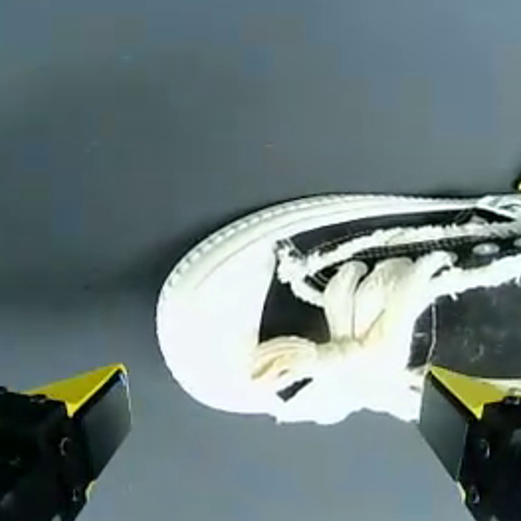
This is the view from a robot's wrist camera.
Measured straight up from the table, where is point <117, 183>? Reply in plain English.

Its height is 0.0 cm.

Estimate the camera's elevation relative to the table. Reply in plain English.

It's 21.6 cm up.

